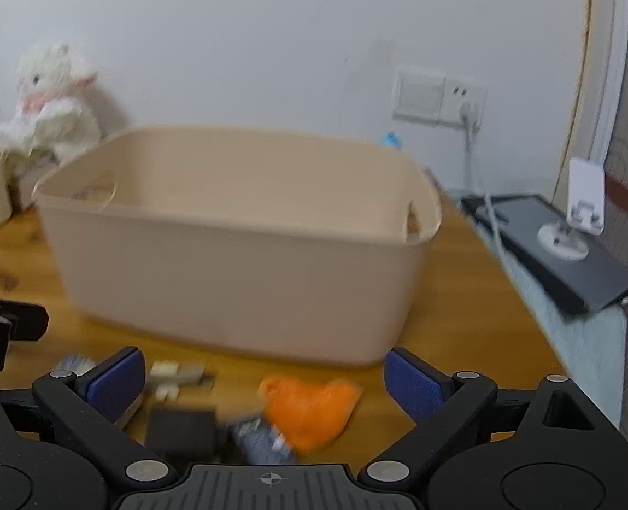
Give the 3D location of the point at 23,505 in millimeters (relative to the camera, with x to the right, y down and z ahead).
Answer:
(-40, 36, 39)

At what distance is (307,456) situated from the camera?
0.235 meters

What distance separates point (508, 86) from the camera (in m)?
0.660

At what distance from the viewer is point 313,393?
0.252 m

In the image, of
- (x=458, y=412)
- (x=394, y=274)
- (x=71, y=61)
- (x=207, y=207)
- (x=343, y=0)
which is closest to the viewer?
(x=458, y=412)

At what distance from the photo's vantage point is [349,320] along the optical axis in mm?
264

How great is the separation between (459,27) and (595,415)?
28.02 inches

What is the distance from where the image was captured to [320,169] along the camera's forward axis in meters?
0.414

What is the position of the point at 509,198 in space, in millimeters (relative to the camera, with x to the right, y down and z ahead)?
(383, -110, 726)

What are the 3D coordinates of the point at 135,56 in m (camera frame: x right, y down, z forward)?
(-0.296, -0.343, 0.590)

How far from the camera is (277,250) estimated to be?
0.233m

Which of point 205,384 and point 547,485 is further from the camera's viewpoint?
point 205,384

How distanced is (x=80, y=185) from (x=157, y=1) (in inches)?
16.58

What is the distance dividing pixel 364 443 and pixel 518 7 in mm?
747

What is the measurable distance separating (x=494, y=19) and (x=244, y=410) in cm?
72.8

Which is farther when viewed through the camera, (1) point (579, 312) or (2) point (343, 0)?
(2) point (343, 0)

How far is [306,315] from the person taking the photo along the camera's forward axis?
0.264 meters

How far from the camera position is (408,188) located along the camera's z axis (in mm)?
367

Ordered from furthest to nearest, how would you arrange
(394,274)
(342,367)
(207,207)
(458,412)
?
(207,207), (342,367), (394,274), (458,412)

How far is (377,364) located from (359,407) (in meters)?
0.045

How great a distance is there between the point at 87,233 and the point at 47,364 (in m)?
0.118

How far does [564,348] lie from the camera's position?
1.631 feet
